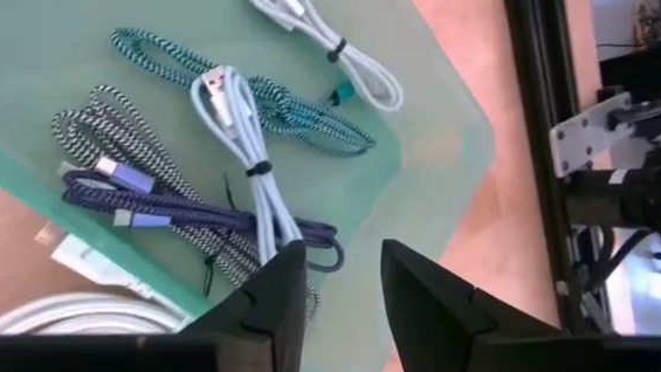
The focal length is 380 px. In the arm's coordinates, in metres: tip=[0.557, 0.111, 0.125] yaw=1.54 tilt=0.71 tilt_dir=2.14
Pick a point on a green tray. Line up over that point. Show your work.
Green tray: pixel (48, 42)
Going straight down, the gripper lands at: (215, 230)
Offset right in the image ≈ -0.071 m
Offset up in the image ≈ 0.085 m
Image right, in the arm's axes = (cos(yaw), sin(yaw)) = (cos(1.54), sin(1.54)) = (0.031, 1.000)
Image up, in the arm's axes = (-sin(yaw), cos(yaw)) = (-1.000, 0.031)
Move = offset right × image right + offset up × image up = -0.071 × (0.031, 1.000) + 0.085 × (-1.000, 0.031) = (-0.087, -0.068) m
Goal = tip + move = (0.557, 0.111) + (-0.087, -0.068) = (0.470, 0.043) m
Distance to move = √((-0.087)² + (-0.068)²) = 0.110 m
Lined up already (within 0.02 m)? 0.110 ≥ 0.02, so no
